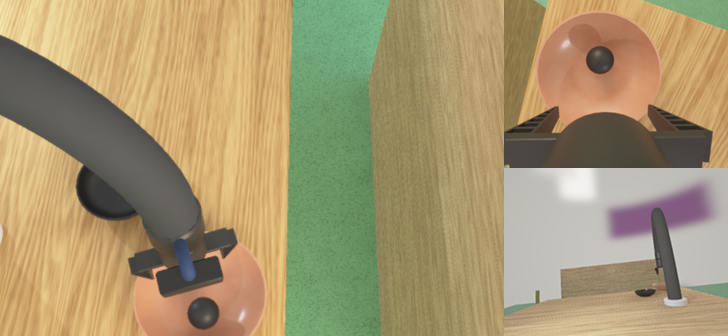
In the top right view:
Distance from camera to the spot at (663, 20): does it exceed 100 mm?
yes

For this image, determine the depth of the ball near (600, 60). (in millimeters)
~175 mm

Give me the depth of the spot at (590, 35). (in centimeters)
~19.7 cm

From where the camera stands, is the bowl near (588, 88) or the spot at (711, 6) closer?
the bowl near (588, 88)

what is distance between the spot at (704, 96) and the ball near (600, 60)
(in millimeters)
~203 mm

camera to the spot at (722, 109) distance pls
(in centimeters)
~27.2 cm

